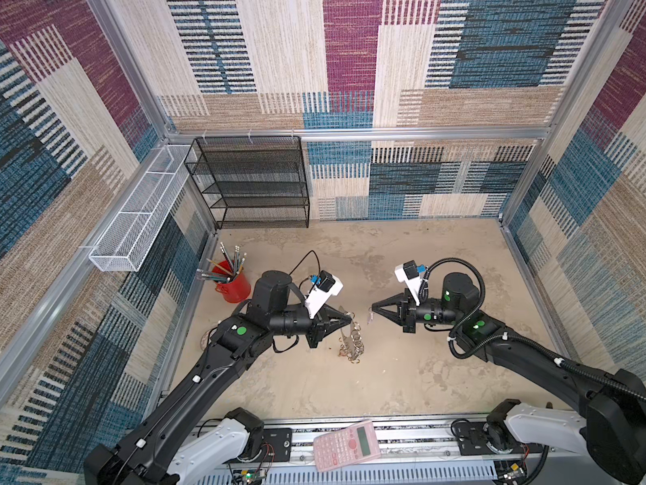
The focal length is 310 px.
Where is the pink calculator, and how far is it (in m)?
(357, 443), 0.739 m
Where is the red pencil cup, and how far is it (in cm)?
(233, 287), 93.8 cm
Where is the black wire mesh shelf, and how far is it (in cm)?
(261, 182), 111.5 cm
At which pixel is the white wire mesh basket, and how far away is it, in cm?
(121, 245), 71.3 cm
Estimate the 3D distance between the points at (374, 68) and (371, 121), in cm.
15.2
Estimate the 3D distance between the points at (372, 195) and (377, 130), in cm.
26.3
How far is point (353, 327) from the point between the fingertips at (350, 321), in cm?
1.7
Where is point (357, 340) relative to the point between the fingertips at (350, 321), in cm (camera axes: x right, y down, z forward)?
1.6, 4.3, -0.2
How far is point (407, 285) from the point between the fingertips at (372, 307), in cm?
10.7
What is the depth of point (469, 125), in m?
0.961
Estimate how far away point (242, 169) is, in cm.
108.2
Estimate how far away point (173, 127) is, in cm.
94.0
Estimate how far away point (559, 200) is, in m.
0.956
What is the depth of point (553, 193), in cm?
98.3
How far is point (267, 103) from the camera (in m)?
0.891
